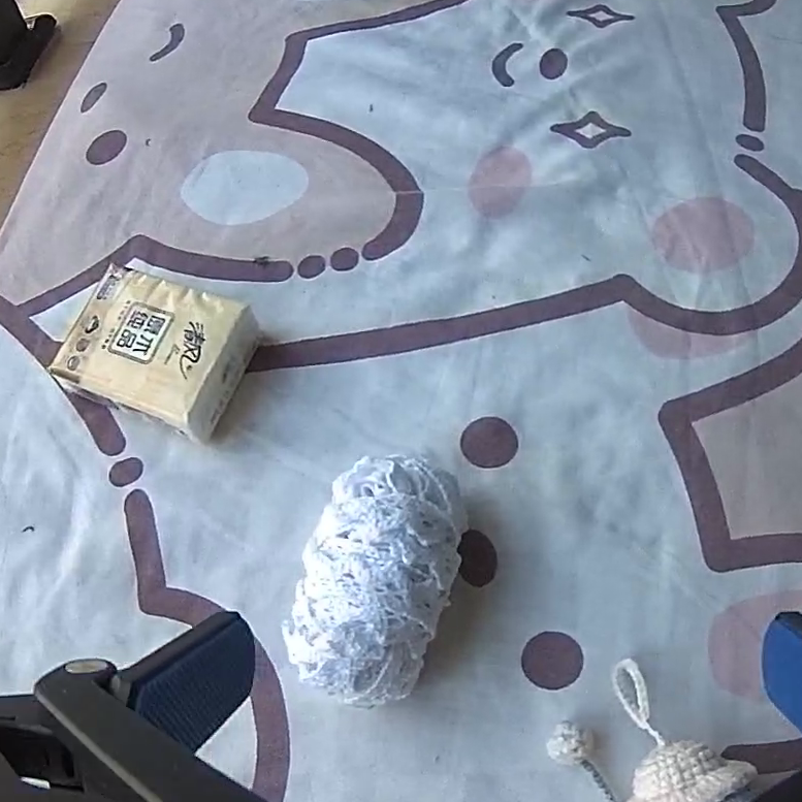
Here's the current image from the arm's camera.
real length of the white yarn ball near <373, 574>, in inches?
3.3 inches.
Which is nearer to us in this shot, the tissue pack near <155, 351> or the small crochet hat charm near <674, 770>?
The small crochet hat charm.
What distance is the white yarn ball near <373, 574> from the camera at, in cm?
23.1 centimeters.
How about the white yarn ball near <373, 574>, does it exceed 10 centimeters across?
No.
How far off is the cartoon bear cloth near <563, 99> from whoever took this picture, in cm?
36.0 centimeters.
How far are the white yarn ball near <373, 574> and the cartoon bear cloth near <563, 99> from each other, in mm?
258 millimeters.
